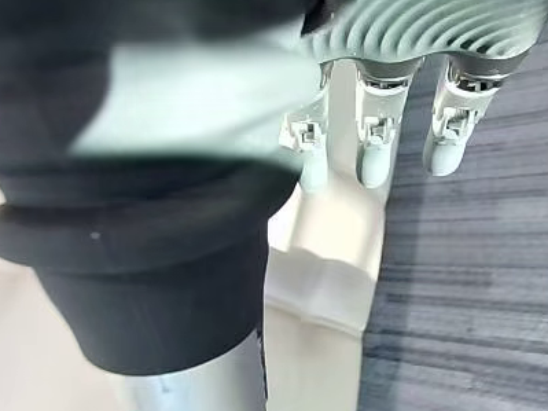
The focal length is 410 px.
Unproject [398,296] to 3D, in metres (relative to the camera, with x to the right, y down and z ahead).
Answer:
(0.208, 0.150, 0.662)

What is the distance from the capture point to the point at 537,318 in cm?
53.3

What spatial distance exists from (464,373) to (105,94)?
649 millimetres

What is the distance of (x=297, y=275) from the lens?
52.7 cm

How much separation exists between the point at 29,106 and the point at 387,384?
67.8 centimetres

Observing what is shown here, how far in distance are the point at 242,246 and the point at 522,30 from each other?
6.2 cm

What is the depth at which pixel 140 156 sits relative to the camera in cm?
5.2

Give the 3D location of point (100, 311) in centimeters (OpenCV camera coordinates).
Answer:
(-2.4, 1.5, 6.0)

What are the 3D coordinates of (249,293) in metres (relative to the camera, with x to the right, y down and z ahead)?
(-0.004, 0.015, 0.068)

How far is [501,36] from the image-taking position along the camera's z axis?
0.249ft

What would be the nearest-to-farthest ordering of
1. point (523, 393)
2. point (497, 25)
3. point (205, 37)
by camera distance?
point (205, 37) < point (497, 25) < point (523, 393)

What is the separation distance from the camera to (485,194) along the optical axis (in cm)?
64.0

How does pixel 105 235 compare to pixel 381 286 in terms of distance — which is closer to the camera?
pixel 105 235

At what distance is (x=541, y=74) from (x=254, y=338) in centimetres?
76.1

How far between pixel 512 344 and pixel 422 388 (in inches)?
5.82

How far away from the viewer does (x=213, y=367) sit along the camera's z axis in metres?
0.06

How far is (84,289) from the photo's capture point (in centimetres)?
5.9

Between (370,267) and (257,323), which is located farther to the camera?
(370,267)

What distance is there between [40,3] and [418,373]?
67.1 centimetres

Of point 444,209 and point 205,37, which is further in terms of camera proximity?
point 444,209

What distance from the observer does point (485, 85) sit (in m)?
0.12

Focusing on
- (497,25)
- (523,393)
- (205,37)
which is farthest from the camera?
(523,393)

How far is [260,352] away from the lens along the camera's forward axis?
74 millimetres
